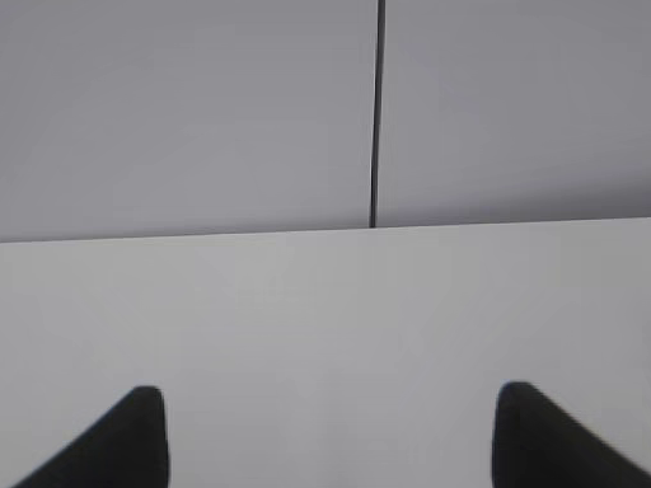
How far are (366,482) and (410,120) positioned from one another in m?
0.30

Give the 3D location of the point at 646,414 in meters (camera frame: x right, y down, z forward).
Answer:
(0.196, 0.104, 0.388)

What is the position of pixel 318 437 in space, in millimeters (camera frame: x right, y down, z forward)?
(-4, 117, 379)

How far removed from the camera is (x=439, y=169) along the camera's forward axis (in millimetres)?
561

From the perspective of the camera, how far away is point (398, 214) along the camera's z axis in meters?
0.58

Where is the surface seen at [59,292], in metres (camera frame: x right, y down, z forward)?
(-0.214, 0.039, 0.502)

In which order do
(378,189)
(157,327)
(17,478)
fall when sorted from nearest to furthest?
(17,478)
(157,327)
(378,189)

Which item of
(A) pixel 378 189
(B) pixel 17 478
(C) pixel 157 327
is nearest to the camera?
(B) pixel 17 478

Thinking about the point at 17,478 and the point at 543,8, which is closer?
the point at 17,478

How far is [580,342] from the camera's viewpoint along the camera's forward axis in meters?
0.44

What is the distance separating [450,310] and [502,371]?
6.7 cm

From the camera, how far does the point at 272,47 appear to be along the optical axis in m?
0.49

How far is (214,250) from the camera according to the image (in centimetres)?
54.4

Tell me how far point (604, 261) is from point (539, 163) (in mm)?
106

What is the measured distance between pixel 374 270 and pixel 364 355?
0.10 metres

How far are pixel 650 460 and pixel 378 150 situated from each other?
309 mm

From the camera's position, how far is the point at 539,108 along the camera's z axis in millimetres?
534

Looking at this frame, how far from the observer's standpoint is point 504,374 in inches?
16.43

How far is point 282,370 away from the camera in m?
0.42

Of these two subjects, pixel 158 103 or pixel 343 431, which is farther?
pixel 158 103

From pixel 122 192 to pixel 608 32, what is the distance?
1.387ft

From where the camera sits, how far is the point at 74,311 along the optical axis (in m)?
0.48

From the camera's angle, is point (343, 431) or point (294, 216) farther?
point (294, 216)
